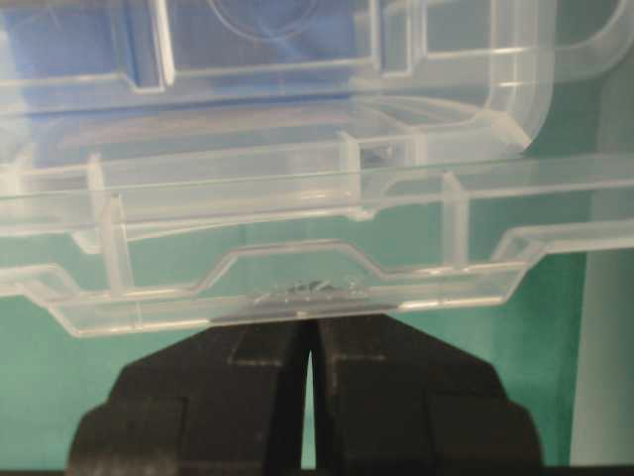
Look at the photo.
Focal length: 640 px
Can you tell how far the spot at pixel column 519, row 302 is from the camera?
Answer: 357 mm
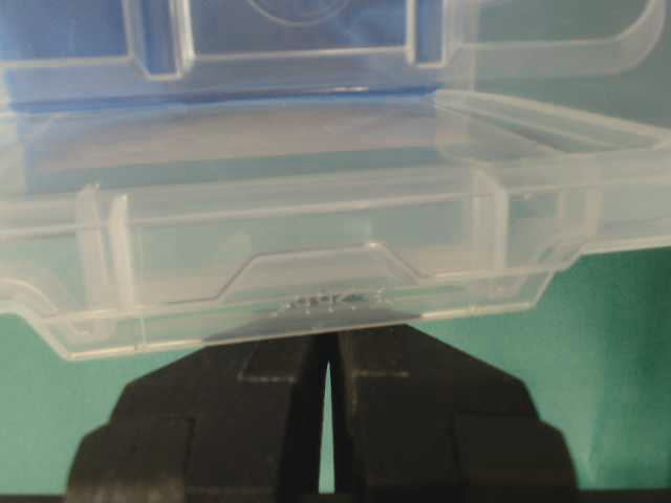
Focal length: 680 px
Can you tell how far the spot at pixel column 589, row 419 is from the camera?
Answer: 297 mm
